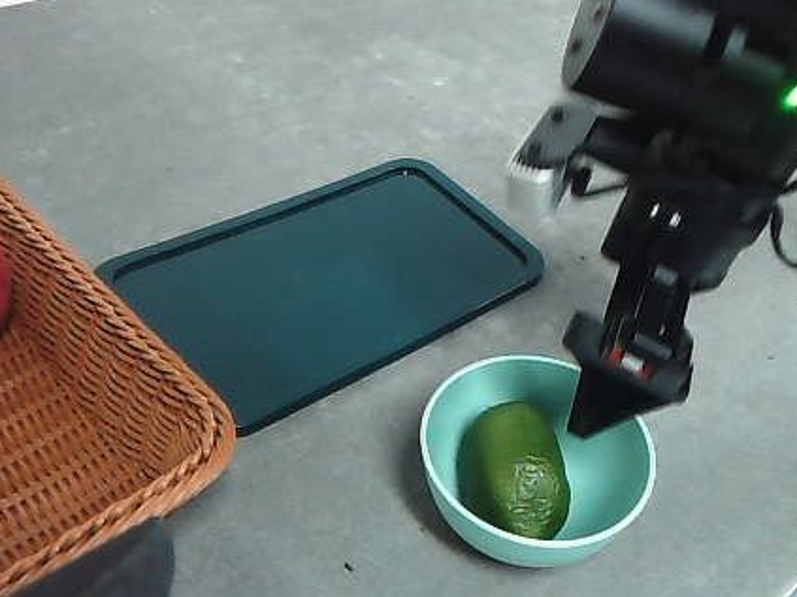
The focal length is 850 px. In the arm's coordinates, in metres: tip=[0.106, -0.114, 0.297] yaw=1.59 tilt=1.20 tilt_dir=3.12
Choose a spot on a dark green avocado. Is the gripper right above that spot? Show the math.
Dark green avocado: pixel (517, 467)
Where the gripper would land: below the image
Gap right in the image ≈ 0.039 m
Gap up in the image ≈ 0.201 m
Image right, in the arm's axes = (cos(yaw), sin(yaw)) = (cos(1.59), sin(1.59)) = (-0.019, 1.000)
Image up, in the arm's axes = (-sin(yaw), cos(yaw)) = (-1.000, -0.019)
Move = gap right × image right + gap up × image up = 0.039 × (-0.019, 1.000) + 0.201 × (-1.000, -0.019) = (-0.202, 0.035) m
Goal = tip + move = (0.106, -0.114) + (-0.202, 0.035) = (-0.096, -0.079) m
Distance to move = √((-0.202)² + 0.035²) = 0.205 m
Lined up (within 0.02 m)? 0.205 ≥ 0.02, so no
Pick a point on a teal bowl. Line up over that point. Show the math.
Teal bowl: pixel (634, 477)
Where the gripper would land: below the image
Gap right in the image ≈ 0.100 m
Gap up in the image ≈ 0.206 m
Image right, in the arm's axes = (cos(yaw), sin(yaw)) = (cos(1.59), sin(1.59)) = (-0.019, 1.000)
Image up, in the arm's axes = (-sin(yaw), cos(yaw)) = (-1.000, -0.019)
Move = gap right × image right + gap up × image up = 0.100 × (-0.019, 1.000) + 0.206 × (-1.000, -0.019) = (-0.208, 0.096) m
Goal = tip + move = (0.106, -0.114) + (-0.208, 0.096) = (-0.102, -0.018) m
Distance to move = √((-0.208)² + 0.096²) = 0.229 m
Lined up to begin with (within 0.02 m)? 0.229 ≥ 0.02, so no
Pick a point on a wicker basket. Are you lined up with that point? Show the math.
Wicker basket: pixel (85, 424)
Where the gripper would land: below the image
Gap right in the image ≈ -0.186 m
Gap up in the image ≈ 0.232 m
Image right, in the arm's axes = (cos(yaw), sin(yaw)) = (cos(1.59), sin(1.59)) = (-0.019, 1.000)
Image up, in the arm's axes = (-sin(yaw), cos(yaw)) = (-1.000, -0.019)
Move = gap right × image right + gap up × image up = -0.186 × (-0.019, 1.000) + 0.232 × (-1.000, -0.019) = (-0.228, -0.190) m
Goal = tip + move = (0.106, -0.114) + (-0.228, -0.190) = (-0.122, -0.304) m
Distance to move = √((-0.228)² + (-0.190)²) = 0.297 m
Lined up (within 0.02 m)? 0.297 ≥ 0.02, so no
